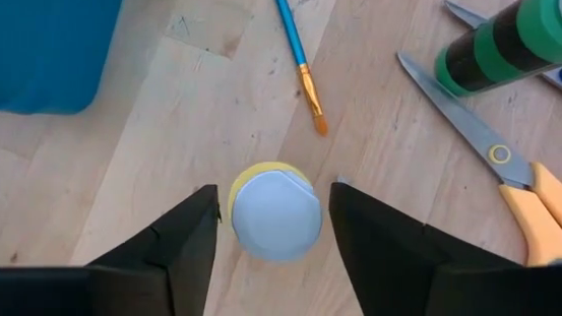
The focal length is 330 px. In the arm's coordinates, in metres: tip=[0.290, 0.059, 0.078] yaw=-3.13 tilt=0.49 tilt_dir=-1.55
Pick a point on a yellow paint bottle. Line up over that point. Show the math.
Yellow paint bottle: at (271, 211)
Spot straight below the gripper: (271, 193)
Gap right in the image ~ -0.001 m
Gap up in the image ~ -0.005 m
Image right, in the arm's axes = (cos(yaw), sin(yaw)) = (cos(-3.13), sin(-3.13)) = (-1.000, -0.012)
Image up, in the arm's axes = (-sin(yaw), cos(yaw)) = (0.012, -1.000)
Move = gap right * image right + gap up * image up = -0.001 * (-1.000, -0.012) + (-0.005) * (0.012, -1.000) = (0.001, 0.005) m
Goal = tip + move = (0.290, 0.059) + (0.001, 0.005) = (0.291, 0.064) m
Length of the move = sqrt(0.001**2 + 0.005**2) = 0.005 m
Lined up already (within 0.02 m)? 0.005 < 0.02, so yes
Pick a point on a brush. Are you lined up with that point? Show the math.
Brush: at (292, 37)
Spot straight below the gripper: (271, 193)
Gap right in the image ~ 0.020 m
Gap up in the image ~ 0.090 m
Image right, in the arm's axes = (cos(yaw), sin(yaw)) = (cos(-3.13), sin(-3.13)) = (-1.000, -0.012)
Image up, in the arm's axes = (-sin(yaw), cos(yaw)) = (0.012, -1.000)
Move = gap right * image right + gap up * image up = 0.020 * (-1.000, -0.012) + 0.090 * (0.012, -1.000) = (-0.019, -0.090) m
Goal = tip + move = (0.290, 0.059) + (-0.019, -0.090) = (0.271, -0.031) m
Length of the move = sqrt((-0.019)**2 + (-0.090)**2) = 0.092 m
Lined up (within 0.02 m)? 0.092 >= 0.02, so no
